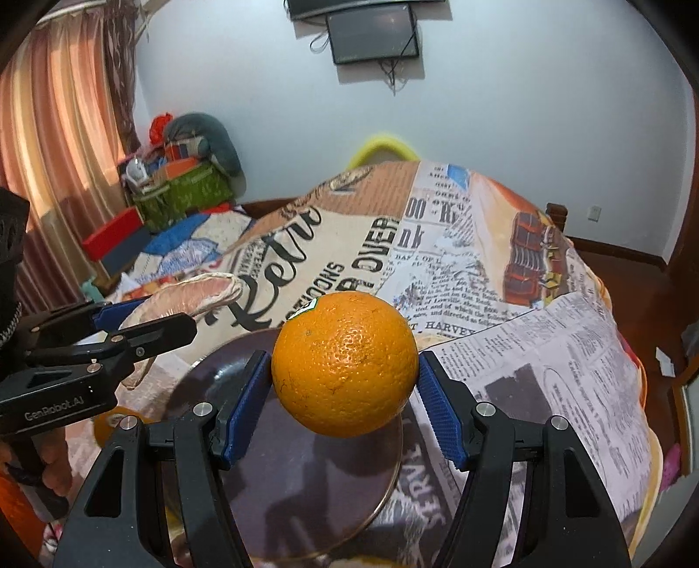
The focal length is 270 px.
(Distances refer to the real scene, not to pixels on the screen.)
Straight-line distance, the spot at pixel x=215, y=91 to the spot at pixel x=259, y=291: 159.8 cm.
distance from the spot at pixel x=280, y=221 to the spot at pixel x=486, y=207 is roughly 41.1 cm
Of the spot at pixel x=226, y=247 and the spot at pixel x=486, y=207, nearest the camera position is the spot at pixel x=486, y=207.
Of the pair the spot at pixel x=259, y=291 and the spot at pixel x=507, y=167, the one farther out is the spot at pixel x=507, y=167.
Between the spot at pixel x=341, y=473 and the spot at pixel x=280, y=221, the one lying at greater depth is the spot at pixel x=280, y=221.
The photo places the spot at pixel x=215, y=91 at a depth of 116.6 cm.
